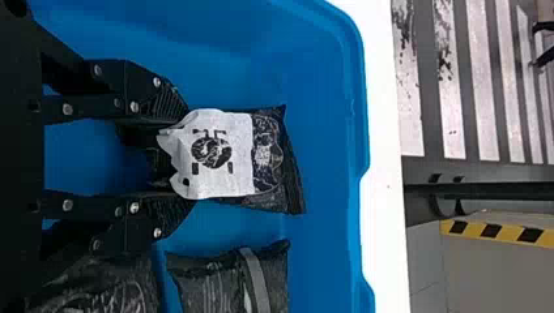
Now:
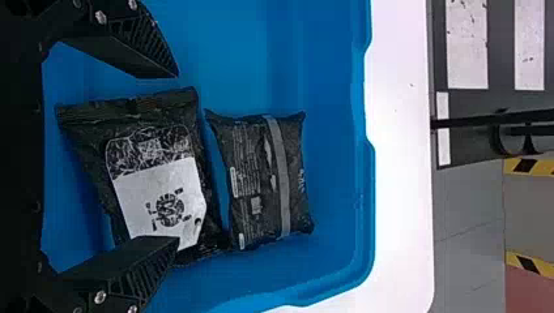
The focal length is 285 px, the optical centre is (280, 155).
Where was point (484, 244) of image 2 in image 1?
[429, 306]
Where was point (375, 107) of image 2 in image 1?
[363, 220]
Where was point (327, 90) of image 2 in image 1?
[326, 223]
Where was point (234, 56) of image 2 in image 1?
hidden
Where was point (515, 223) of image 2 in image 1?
[454, 283]
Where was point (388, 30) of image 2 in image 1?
[374, 137]
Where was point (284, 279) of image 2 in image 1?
out of view
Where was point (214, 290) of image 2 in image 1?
out of view
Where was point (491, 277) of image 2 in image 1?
out of view
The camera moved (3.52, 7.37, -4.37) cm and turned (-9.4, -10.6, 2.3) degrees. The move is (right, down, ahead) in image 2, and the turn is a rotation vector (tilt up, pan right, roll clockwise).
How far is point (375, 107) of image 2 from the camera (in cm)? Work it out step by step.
Same point in image 1: (363, 220)
Lens distortion: small
With the camera's turn undone = (363, 220) rotated by (9.4, 10.6, -2.3) degrees = (423, 170)
Shift in y = 170 - 107 = 63 px
Pixels from centre = 170 - 155 = 15 px
Depth = (focal length * move down - pixels from centre * move ahead) / shift = (285 * 7.37 - 15 * (-4.37)) / 63 = (2100.45 - (-65.55)) / 63 = 2166 / 63 = 34.4 cm
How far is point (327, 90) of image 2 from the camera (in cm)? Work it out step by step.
Same point in image 1: (326, 223)
Lens distortion: small
With the camera's turn undone = (326, 223) rotated by (9.4, 10.6, -2.3) degrees = (382, 174)
Shift in y = 174 - 90 = 84 px
Pixels from centre = 174 - 155 = 19 px
Depth = (focal length * move down - pixels from centre * move ahead) / shift = (285 * 7.37 - 19 * (-4.37)) / 84 = (2100.45 - (-83.03)) / 84 = 2183.48 / 84 = 26.0 cm
